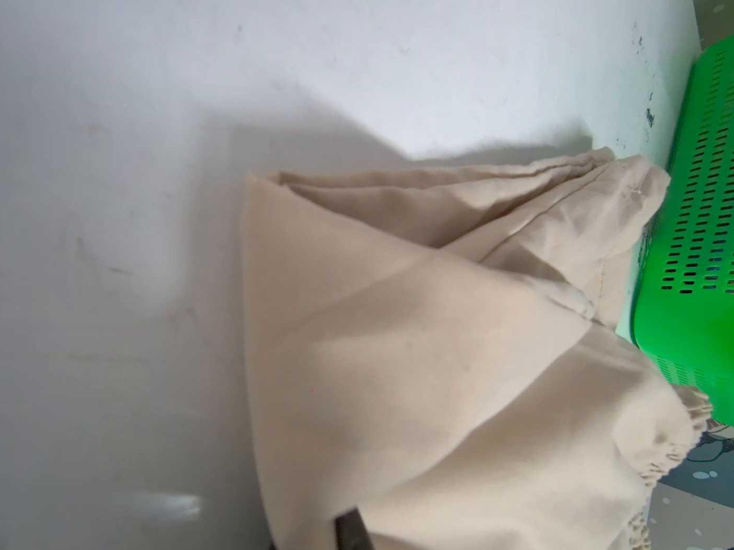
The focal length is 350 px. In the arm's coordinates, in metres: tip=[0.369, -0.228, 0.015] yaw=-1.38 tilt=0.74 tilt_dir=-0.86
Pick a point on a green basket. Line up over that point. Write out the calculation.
Green basket: at (729, 287)
Going straight down, the gripper lands at: (297, 498)
Offset right in the image: about 0.344 m
Offset up in the image: about 0.042 m
Image right, in the arm's axes = (cos(yaw), sin(yaw)) = (cos(-1.38), sin(-1.38)) = (0.190, -0.982)
Image up, in the arm's axes = (-sin(yaw), cos(yaw)) = (0.982, 0.190)
Move = offset right * image right + offset up * image up = 0.344 * (0.190, -0.982) + 0.042 * (0.982, 0.190) = (0.107, -0.330) m
New position = tip + move = (0.369, -0.228) + (0.107, -0.330) = (0.476, -0.558) m
Distance to move = sqrt(0.107^2 + (-0.330)^2) = 0.347 m
Lined up before moving (within 0.02 m)? 0.347 >= 0.02, so no
